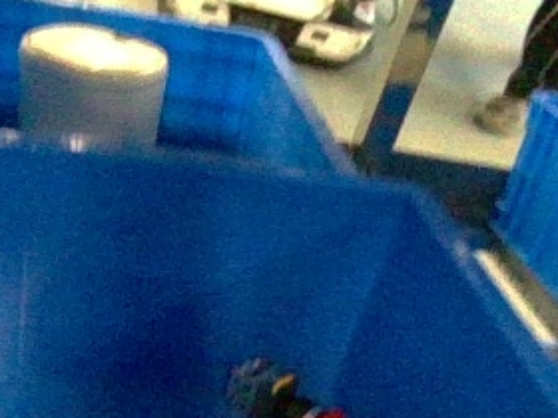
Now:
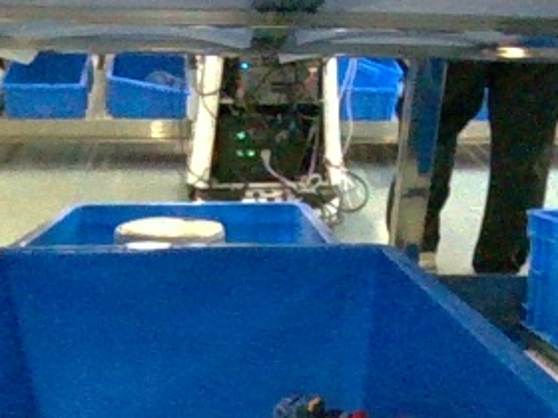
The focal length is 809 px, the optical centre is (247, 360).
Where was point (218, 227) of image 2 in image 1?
[158, 60]
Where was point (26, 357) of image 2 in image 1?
out of view
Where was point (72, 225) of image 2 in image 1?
out of view
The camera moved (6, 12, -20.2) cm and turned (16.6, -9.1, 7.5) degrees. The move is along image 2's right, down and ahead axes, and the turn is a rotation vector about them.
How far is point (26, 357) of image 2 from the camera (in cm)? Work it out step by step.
In image 1: out of view, so can't triangulate
Estimated depth: about 70.8 cm
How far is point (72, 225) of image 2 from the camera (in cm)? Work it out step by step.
In image 1: out of view, so can't triangulate
Estimated depth: about 102.5 cm
